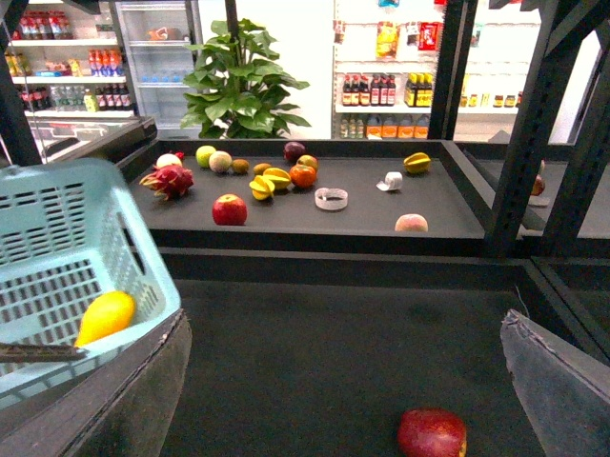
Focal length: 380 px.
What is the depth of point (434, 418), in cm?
49.3
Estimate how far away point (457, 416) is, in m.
0.537
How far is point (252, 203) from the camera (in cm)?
117.5
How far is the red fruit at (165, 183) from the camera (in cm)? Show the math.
Real size ≈ 12.7 cm
Opposite edges: (155, 196), (180, 166)
Apparent size = sqrt((180 - 155)^2 + (196 - 166)^2) = 39 px
Depth = focal length * real size / apparent size = 380 * 12.7 / 39 = 123.7 cm
